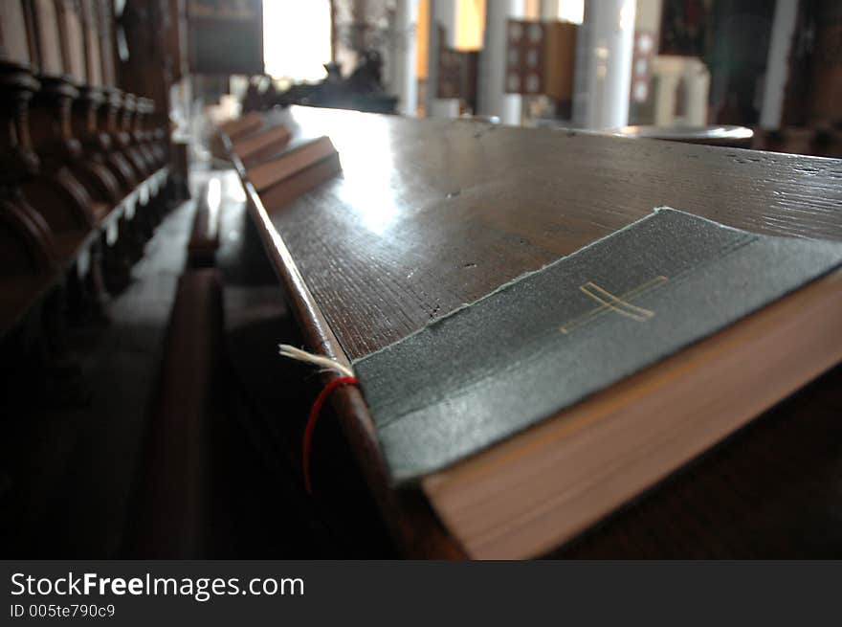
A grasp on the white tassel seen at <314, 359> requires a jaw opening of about 0.3 cm.
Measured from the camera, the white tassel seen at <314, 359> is 33.9 cm away.
